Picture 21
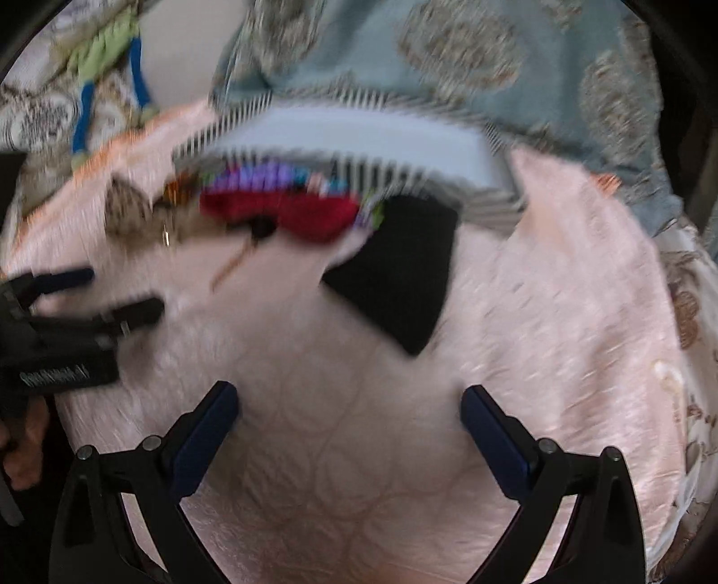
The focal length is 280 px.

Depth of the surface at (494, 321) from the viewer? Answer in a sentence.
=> Along the camera's viewing axis, the surface at (494, 321) is 13 centimetres out.
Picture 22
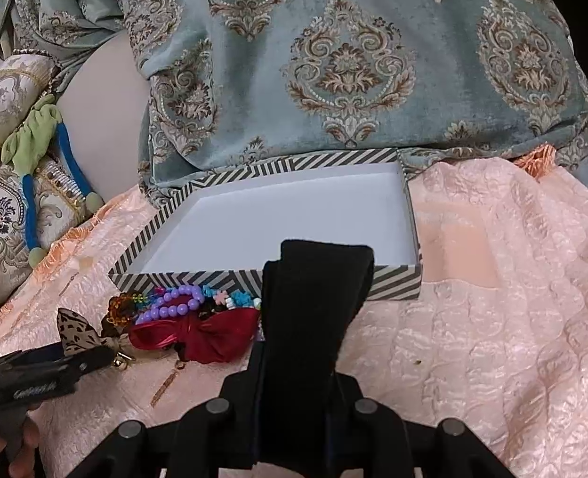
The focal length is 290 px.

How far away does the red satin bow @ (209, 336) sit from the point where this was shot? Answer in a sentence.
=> Along the camera's viewing axis, the red satin bow @ (209, 336) is 18 centimetres out.
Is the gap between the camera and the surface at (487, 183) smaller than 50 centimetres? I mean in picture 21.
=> yes
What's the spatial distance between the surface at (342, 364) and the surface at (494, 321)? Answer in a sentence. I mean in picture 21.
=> The straight-line distance between the surface at (342, 364) and the surface at (494, 321) is 8 centimetres.
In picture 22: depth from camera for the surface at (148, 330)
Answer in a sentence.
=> Judging by eye, the surface at (148, 330) is 19 centimetres from the camera.
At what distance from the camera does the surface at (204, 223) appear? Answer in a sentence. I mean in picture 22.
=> The depth of the surface at (204, 223) is 36 centimetres.
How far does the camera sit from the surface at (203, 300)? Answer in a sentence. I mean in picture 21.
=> Along the camera's viewing axis, the surface at (203, 300) is 14 centimetres out.
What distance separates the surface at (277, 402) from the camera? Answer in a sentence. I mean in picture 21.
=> Seen from the camera, the surface at (277, 402) lies at a depth of 10 centimetres.
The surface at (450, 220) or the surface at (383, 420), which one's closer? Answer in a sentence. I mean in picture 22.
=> Between the surface at (383, 420) and the surface at (450, 220), the one closer to the camera is the surface at (383, 420).
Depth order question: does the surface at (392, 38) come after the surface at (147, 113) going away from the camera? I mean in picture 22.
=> no
